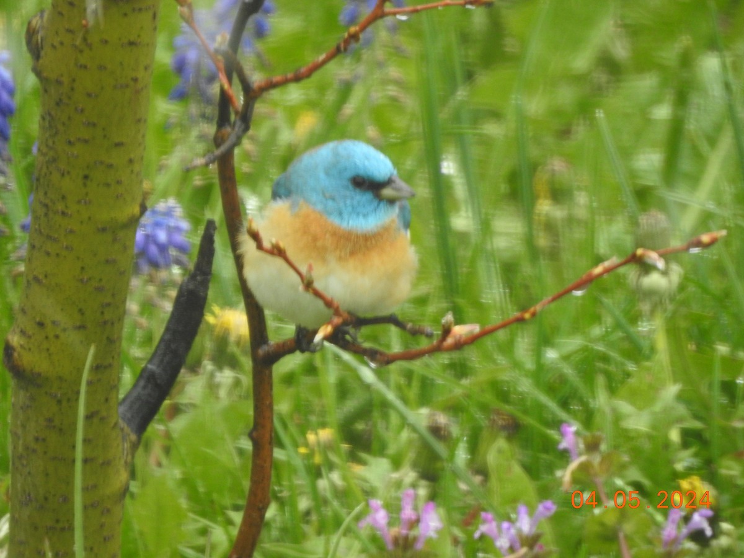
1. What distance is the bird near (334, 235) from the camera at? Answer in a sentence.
Judging by eye, the bird near (334, 235) is 51.1 centimetres from the camera.
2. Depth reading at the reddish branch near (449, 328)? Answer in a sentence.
Judging by eye, the reddish branch near (449, 328) is 40.6 centimetres from the camera.
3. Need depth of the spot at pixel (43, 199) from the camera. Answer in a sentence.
The camera sees the spot at pixel (43, 199) at a depth of 40.1 centimetres.
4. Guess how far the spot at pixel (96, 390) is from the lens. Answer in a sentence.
The range from the camera to the spot at pixel (96, 390) is 41.5 centimetres.
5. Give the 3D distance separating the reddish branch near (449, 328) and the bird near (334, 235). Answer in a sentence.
distance from the reddish branch near (449, 328) to the bird near (334, 235) is roughly 11.3 centimetres
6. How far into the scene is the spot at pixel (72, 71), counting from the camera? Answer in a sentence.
In camera coordinates, the spot at pixel (72, 71) has a depth of 38.6 centimetres.
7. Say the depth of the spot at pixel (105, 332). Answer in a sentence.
The picture puts the spot at pixel (105, 332) at a depth of 41.1 centimetres.
